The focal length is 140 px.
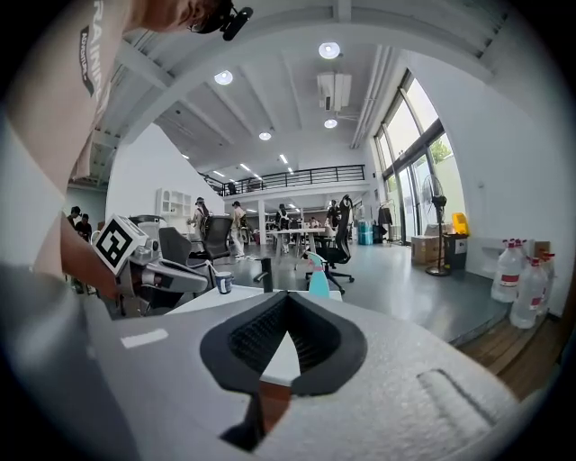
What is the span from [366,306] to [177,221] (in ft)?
14.119

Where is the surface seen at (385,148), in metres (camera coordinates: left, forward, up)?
(-3.544, 3.940, 2.909)

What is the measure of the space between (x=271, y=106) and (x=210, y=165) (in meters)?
5.219

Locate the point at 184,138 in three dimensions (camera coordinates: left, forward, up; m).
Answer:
(5.401, 5.322, 4.670)

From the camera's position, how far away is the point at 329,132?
5861mm

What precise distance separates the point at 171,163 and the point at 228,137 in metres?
4.692

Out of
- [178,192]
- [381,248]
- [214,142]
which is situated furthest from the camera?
[214,142]

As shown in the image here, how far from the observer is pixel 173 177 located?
9.517 feet

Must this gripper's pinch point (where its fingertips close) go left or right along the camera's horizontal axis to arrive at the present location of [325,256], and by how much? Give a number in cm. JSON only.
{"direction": "right", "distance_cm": 41.8}

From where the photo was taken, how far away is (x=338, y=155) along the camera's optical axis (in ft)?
19.637

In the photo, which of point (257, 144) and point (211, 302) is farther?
point (257, 144)

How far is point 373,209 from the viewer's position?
16.681 feet

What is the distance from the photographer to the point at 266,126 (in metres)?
6.035

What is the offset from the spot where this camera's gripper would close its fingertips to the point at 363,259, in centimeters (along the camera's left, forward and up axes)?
(-163.5, 261.5, -64.8)

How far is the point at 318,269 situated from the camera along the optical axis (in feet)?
1.583

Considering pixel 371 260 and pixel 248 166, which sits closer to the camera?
pixel 371 260

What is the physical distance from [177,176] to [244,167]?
17.561 ft

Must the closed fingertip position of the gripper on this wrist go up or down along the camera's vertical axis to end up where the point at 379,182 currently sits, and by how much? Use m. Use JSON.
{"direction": "up", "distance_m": 1.769}

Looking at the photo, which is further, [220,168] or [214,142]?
[220,168]

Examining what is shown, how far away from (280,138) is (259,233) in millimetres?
5157

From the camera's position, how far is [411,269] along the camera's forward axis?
67.23 inches

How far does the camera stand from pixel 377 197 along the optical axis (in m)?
4.657

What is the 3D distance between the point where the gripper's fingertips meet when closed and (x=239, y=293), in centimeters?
56.8

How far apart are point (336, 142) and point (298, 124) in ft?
6.874

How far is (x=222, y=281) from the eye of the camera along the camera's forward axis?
0.546 m

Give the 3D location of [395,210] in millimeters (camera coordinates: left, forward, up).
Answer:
(-3574, 3858, 584)

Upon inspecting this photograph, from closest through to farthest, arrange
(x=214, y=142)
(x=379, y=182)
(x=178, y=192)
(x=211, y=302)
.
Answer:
(x=211, y=302) < (x=178, y=192) < (x=379, y=182) < (x=214, y=142)
